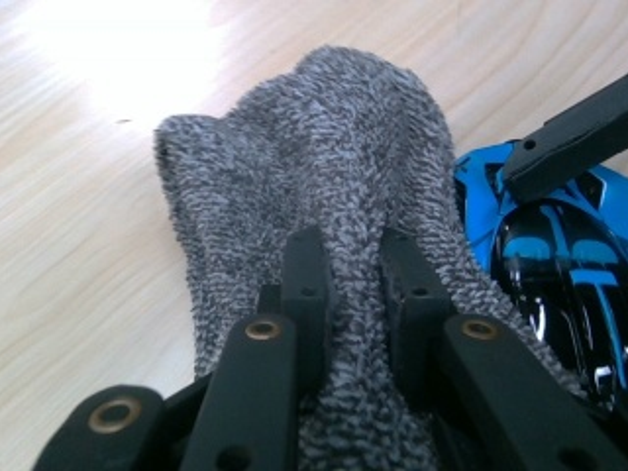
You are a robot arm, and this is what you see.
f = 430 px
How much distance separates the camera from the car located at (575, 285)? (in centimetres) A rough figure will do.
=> around 11 cm
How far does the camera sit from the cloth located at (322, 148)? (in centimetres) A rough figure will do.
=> around 9 cm
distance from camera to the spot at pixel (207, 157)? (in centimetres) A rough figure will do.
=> around 11 cm
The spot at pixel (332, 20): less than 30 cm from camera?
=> yes
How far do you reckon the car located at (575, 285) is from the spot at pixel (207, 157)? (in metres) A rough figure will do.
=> around 0.10 m
